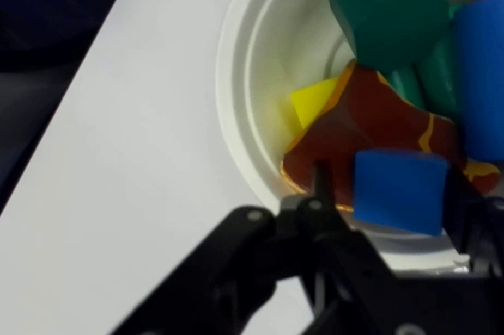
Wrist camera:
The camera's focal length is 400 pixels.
Q1. Which horizontal direction in the frame leads the white bowl @ (284, 50) to the square-faced blue block @ (398, 175)?
A1. Right

Q2. In image coordinates, must the white bowl @ (284, 50) move up or down to reach the square-faced blue block @ (398, 175)?
A2. Down

Q3. The gripper's maximum opening is 1 cm. Is the square-faced blue block @ (398, 175) narrow enough to go between the fingers? Answer yes or no.
A3. No

